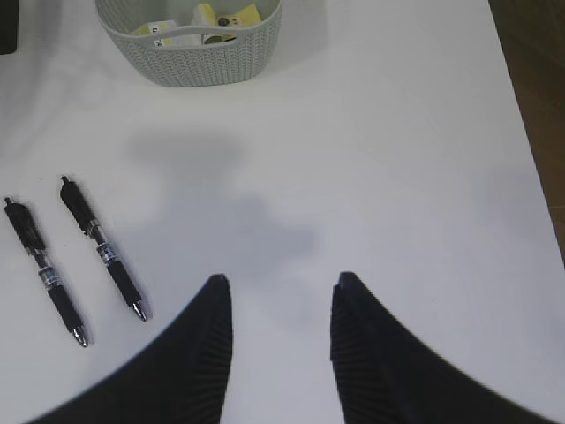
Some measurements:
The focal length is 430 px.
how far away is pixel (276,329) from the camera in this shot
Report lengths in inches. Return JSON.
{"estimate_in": 13.9}

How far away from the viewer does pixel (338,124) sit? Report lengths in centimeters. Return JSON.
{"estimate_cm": 41.3}

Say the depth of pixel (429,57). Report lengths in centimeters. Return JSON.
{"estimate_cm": 43.7}

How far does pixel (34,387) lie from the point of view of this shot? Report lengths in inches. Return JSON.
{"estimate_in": 13.2}

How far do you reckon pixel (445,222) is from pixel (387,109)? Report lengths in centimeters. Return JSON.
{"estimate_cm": 12.0}

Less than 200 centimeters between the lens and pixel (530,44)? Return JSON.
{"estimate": true}

